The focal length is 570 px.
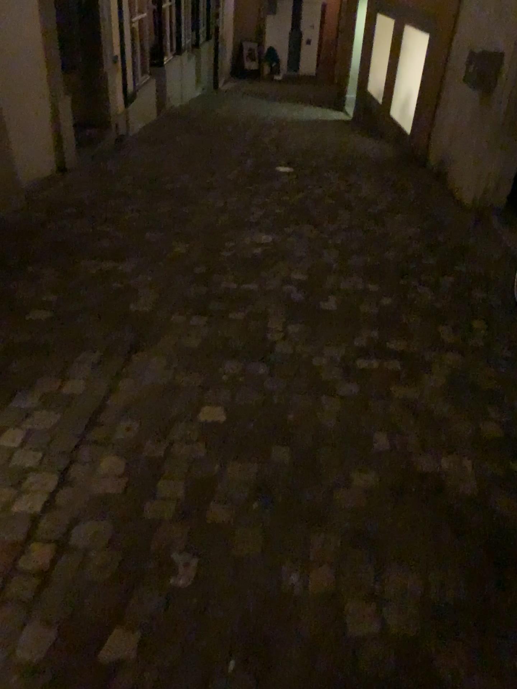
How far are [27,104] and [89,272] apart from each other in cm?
171

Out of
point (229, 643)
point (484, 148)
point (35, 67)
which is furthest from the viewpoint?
point (484, 148)

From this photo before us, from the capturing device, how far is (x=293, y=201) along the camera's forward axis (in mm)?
4652

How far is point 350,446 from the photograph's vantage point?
192 cm

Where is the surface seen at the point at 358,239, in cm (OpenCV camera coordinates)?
(69, -67, 394)

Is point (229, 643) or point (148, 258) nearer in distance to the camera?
point (229, 643)

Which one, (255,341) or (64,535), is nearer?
(64,535)

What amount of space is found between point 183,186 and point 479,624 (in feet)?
13.7

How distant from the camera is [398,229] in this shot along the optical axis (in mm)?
4211

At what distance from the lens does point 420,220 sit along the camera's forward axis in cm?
442

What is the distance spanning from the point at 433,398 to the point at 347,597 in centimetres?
101

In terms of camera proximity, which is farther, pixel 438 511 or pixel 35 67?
pixel 35 67

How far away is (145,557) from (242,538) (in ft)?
0.84

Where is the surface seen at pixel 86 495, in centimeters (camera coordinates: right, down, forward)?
(-50, 46, 167)

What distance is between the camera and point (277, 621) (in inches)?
52.4

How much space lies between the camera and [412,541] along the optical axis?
1.56 meters

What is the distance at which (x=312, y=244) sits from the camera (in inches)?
148

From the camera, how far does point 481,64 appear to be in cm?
443

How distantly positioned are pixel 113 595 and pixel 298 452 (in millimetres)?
730

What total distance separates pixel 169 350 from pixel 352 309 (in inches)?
39.1

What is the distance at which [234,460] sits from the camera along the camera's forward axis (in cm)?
183

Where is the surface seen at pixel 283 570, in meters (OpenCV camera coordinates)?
(0.06, 0.59, 1.46)

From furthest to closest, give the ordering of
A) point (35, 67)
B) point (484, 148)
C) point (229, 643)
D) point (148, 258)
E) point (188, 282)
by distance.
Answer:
point (484, 148), point (35, 67), point (148, 258), point (188, 282), point (229, 643)
